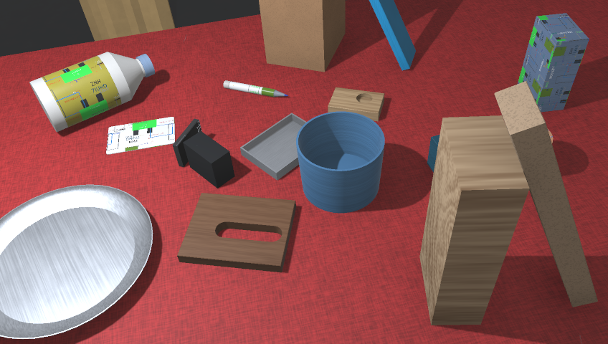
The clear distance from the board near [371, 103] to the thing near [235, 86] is 2.4 in.
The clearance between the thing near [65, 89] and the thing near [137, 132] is 1.0 in.
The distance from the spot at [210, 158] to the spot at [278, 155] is 3.6 in.
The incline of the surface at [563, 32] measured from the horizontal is 0 deg.
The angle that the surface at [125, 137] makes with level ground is 0 deg.
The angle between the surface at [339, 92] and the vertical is 90 deg.
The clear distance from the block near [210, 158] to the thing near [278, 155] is 1.1 in.
